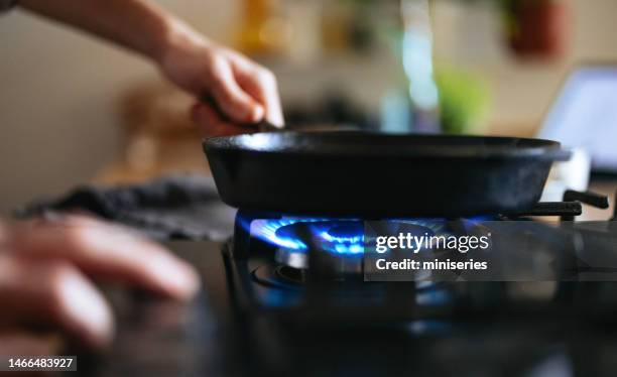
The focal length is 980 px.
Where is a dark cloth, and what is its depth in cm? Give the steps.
Location: (152, 207)
Opposite edges: (17, 211), (235, 213)
Span in the image = √((235 - 17)² + (213 - 211)²) = 218 px
True span ≈ 22.3 cm
Depth = focal length · true span / span in the image = 980 · 22.3 / 218 = 100.2 cm
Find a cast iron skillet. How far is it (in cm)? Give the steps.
Location: (379, 173)
Opposite edges: (213, 170), (567, 158)
Span in the image = √((567 - 213)² + (170 - 158)²) = 354 px
True span ≈ 23.5 cm
Depth = focal length · true span / span in the image = 980 · 23.5 / 354 = 65.1 cm
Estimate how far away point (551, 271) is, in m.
0.733
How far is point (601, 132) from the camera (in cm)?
129.5
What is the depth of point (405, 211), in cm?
65.1
